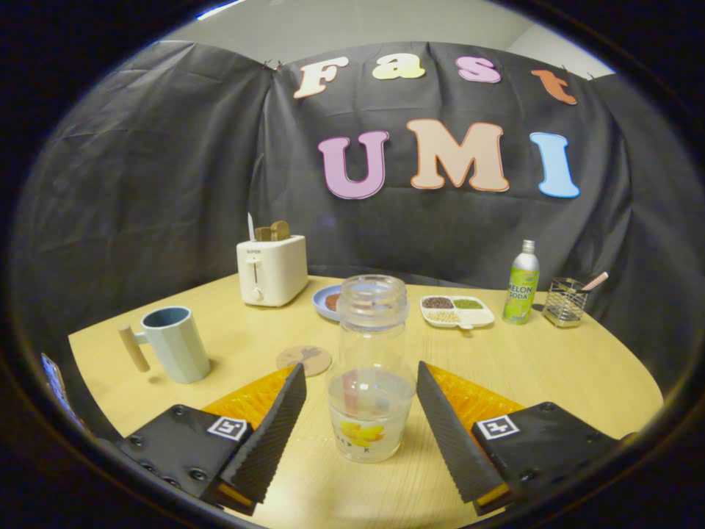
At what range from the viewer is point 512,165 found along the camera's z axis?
0.635 metres

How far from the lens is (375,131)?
0.828 metres

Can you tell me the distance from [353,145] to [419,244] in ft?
1.765

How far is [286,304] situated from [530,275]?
1.797ft

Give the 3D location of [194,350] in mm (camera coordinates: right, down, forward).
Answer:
(-223, 133, 261)

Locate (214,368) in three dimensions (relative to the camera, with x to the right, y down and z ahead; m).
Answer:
(-0.226, 0.186, 0.305)

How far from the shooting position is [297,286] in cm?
62.3

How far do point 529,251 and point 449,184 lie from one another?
1.550 feet

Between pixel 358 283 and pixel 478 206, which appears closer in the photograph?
pixel 358 283

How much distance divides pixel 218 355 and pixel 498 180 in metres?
0.954

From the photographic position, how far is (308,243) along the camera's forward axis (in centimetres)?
104.8

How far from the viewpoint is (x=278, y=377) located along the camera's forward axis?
120 mm

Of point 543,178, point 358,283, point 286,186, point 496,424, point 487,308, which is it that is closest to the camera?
point 496,424

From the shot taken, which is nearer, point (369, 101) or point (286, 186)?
point (369, 101)

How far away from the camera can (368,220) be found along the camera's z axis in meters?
0.916

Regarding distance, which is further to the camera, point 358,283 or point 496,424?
point 358,283

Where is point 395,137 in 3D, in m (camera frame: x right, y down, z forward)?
(0.155, -0.564, 0.800)

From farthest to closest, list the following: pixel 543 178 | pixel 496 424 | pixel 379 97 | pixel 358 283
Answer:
pixel 379 97, pixel 543 178, pixel 358 283, pixel 496 424

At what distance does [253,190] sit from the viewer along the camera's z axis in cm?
109.9

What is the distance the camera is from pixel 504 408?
0.072 metres

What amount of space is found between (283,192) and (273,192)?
5.2 centimetres

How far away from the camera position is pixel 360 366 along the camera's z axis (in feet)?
0.403

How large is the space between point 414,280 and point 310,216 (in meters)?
0.538
